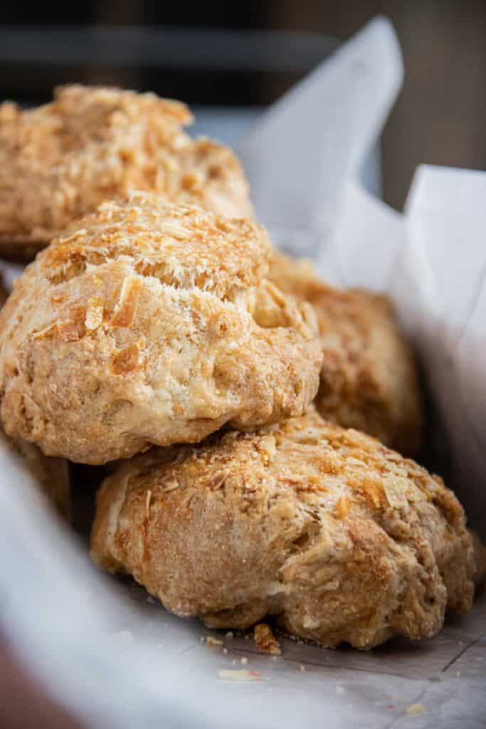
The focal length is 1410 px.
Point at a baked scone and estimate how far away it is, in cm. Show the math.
Position in the image: (289, 535)
Edges: (97, 508), (473, 557)
Span in the image = sqrt((473 - 97)^2 + (557 - 508)^2) = 379 px
True span: about 7.7 cm
Distance = focal length * true span / span in the image = 1410 * 7.7 / 379 = 28.6 cm
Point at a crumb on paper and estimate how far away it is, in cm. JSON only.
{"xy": [240, 675], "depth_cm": 26.8}
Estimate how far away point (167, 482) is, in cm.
29.3
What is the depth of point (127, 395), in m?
0.28
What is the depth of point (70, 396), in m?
0.28
